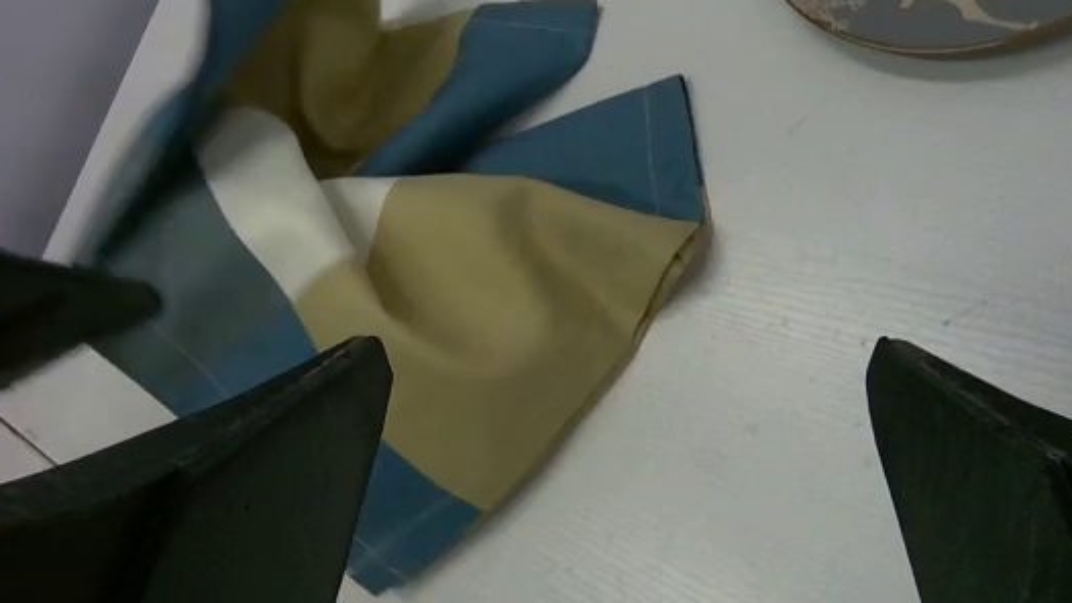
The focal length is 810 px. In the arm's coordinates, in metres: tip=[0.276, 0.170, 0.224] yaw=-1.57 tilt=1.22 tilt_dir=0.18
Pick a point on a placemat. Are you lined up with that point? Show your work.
Placemat: at (488, 265)
Spot straight below the gripper: (864, 438)
Error right in the image ≈ -0.159 m
Error up in the image ≈ 0.083 m
Image right, in the arm's axes = (cos(yaw), sin(yaw)) = (cos(-1.57), sin(-1.57)) = (0.001, -1.000)
Image up, in the arm's axes = (-sin(yaw), cos(yaw)) = (1.000, 0.001)
Move = error right × image right + error up × image up = -0.159 × (0.001, -1.000) + 0.083 × (1.000, 0.001) = (0.083, 0.159) m
New position = tip + move = (0.276, 0.170) + (0.083, 0.159) = (0.359, 0.329) m
Length of the move = √(0.083² + 0.159²) = 0.179 m
Lined up (within 0.02 m)? 0.179 ≥ 0.02, so no
